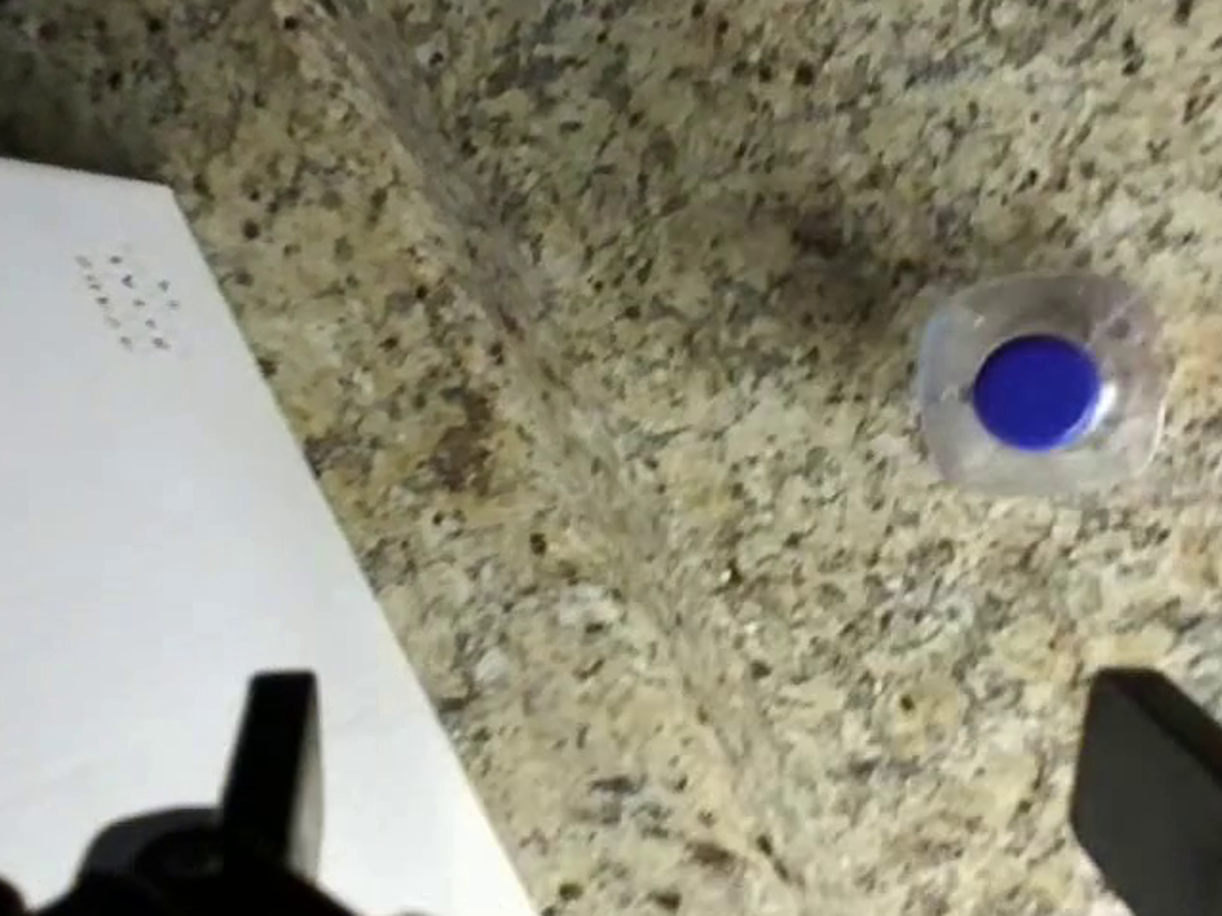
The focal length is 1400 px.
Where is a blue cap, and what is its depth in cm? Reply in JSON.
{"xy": [1037, 383], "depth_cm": 34.8}
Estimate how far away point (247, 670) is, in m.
0.414
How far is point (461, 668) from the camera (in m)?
0.497
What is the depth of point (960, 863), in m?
0.553
